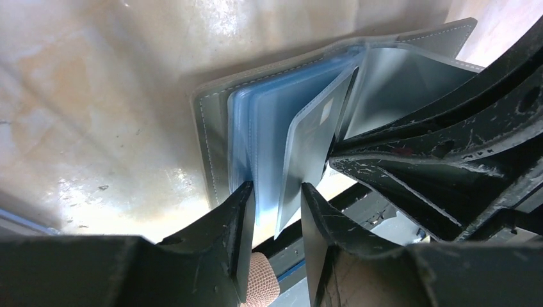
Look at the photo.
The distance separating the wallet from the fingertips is 2.0 in.
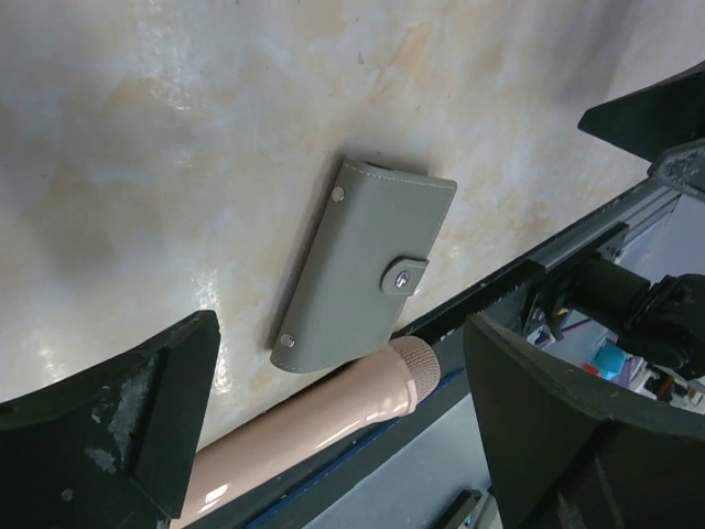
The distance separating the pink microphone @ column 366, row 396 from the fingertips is 5.8 in.
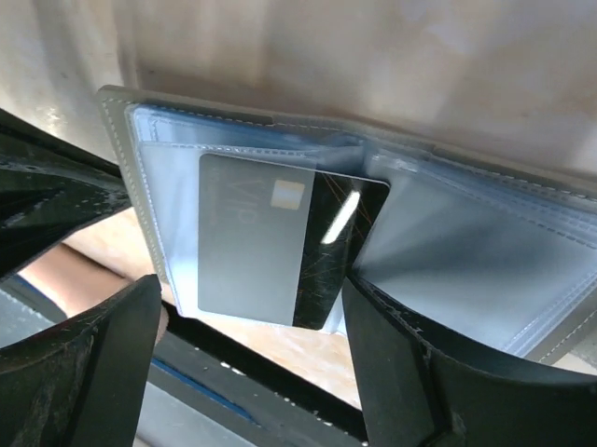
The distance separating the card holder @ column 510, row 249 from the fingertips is 3.3 in.
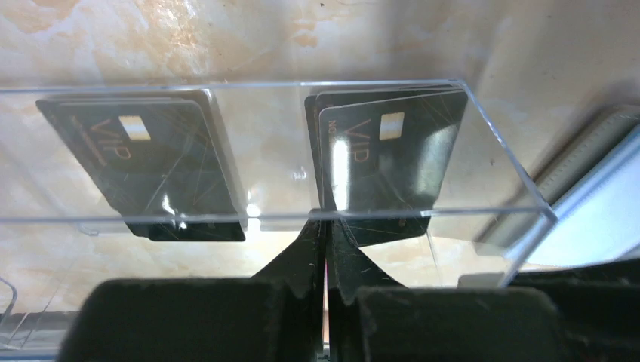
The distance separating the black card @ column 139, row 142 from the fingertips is 3.4 in.
